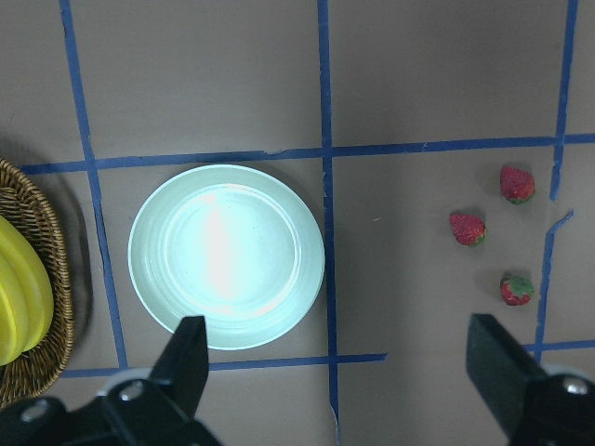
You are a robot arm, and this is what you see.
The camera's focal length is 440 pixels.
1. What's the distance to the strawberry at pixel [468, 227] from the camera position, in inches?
17.3
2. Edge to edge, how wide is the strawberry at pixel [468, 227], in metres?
0.032
